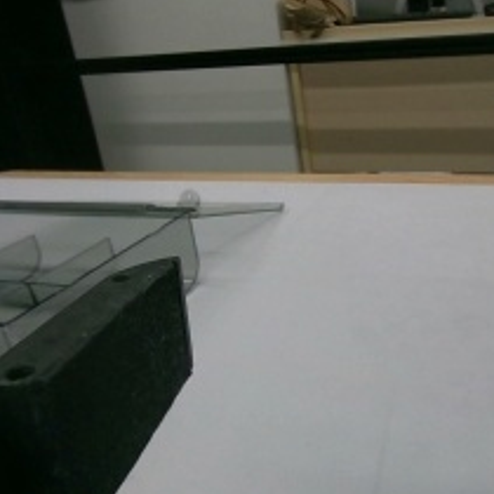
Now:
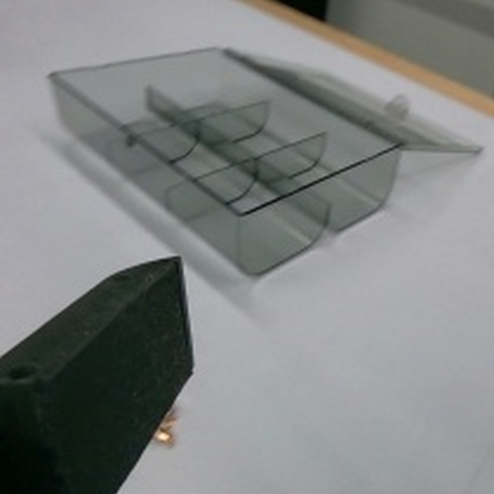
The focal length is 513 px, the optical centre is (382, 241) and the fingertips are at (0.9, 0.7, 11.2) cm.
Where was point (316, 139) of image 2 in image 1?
[99, 248]
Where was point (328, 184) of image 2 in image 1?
[114, 265]
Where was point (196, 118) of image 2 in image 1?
out of view
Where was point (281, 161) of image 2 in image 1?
[62, 278]
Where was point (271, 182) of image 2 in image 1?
[53, 297]
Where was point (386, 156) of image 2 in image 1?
[175, 224]
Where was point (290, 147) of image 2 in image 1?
[69, 262]
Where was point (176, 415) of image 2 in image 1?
out of view
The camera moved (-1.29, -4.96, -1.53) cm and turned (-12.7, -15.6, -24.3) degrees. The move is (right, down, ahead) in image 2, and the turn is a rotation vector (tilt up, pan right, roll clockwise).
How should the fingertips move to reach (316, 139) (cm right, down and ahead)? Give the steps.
Same point in image 1: (99, 248)
Lens distortion: small
Corrected for the turn = (99, 248) rotated by (12.7, 15.6, 24.3) degrees = (293, 57)
Parallax in y = 57 - 139 = -82 px
Pixels from centre = 57 - 241 = -184 px
Depth = (focal length × move down - pixels from centre × move ahead) / parallax = (513 × (-4.96) - (-184) × (-1.53)) / (-82) = (-2544.48 - 281.52) / (-82) = -2826 / (-82) = 34.5 cm
Right of the camera = (x - centre x) × depth / focal length = (316 - 382) × 34.5 / 513 = -4.4 cm
Down from the camera = (y - centre y) × depth / focal length = (139 - 241) × 34.5 / 513 = -6.9 cm
From the fingertips = (right, down, depth) - fingertips = (-4.4, -6.9, 34.5) - (0.9, 0.7, 11.2) = (-5.3, -7.6, 23.3) cm
Between the fingers? no
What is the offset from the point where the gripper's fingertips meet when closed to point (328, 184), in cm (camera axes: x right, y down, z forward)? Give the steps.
Same point in image 1: (114, 265)
Lens distortion: small
Corrected for the turn = (114, 265) rotated by (12.7, 15.6, 24.3) degrees = (300, 78)
Parallax in y = 78 - 184 = -106 px
Pixels from centre = 78 - 241 = -163 px
Depth = (focal length × move down - pixels from centre × move ahead) / parallax = (513 × (-4.96) - (-163) × (-1.53)) / (-106) = (-2544.48 - 249.39) / (-106) = -2793.87 / (-106) = 26.4 cm
Right of the camera = (x - centre x) × depth / focal length = (328 - 382) × 26.4 / 513 = -2.8 cm
Down from the camera = (y - centre y) × depth / focal length = (184 - 241) × 26.4 / 513 = -2.9 cm
From the fingertips = (right, down, depth) - fingertips = (-2.8, -2.9, 26.4) - (0.9, 0.7, 11.2) = (-3.7, -3.6, 15.2) cm
Between the fingers? no
